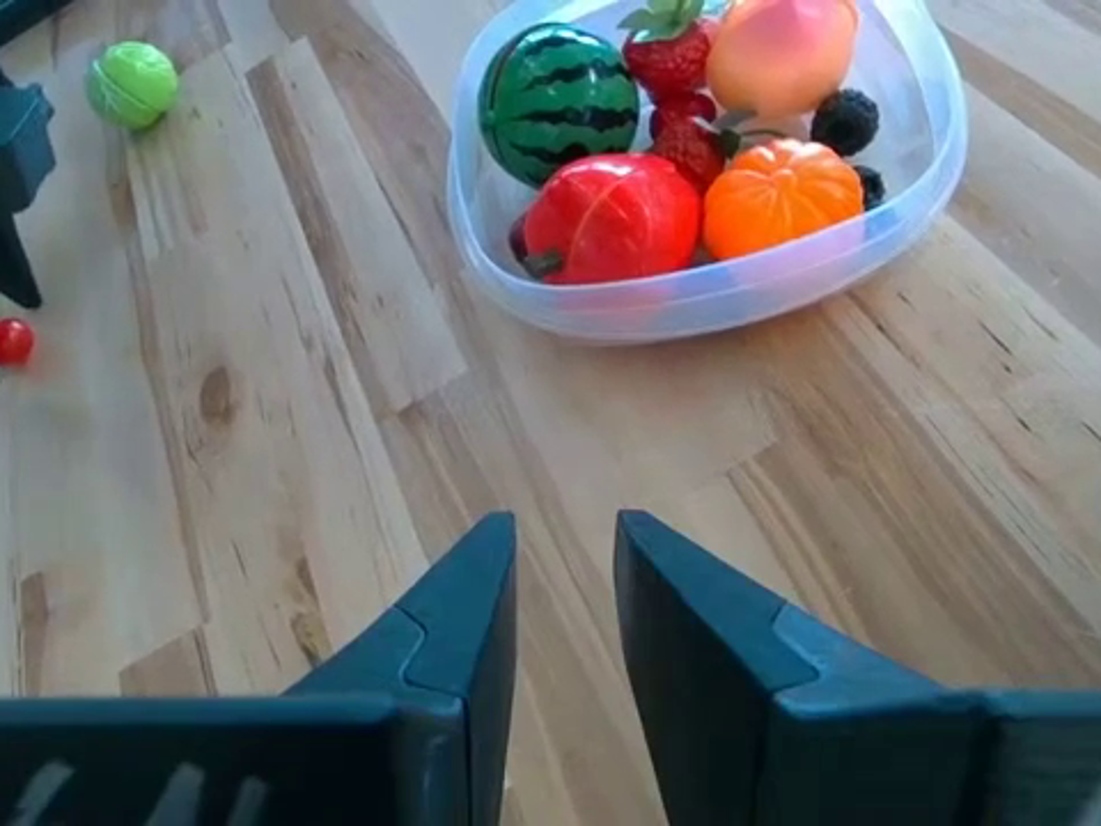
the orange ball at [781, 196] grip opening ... 0.05 m
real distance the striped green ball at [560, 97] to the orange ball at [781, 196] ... 0.09 m
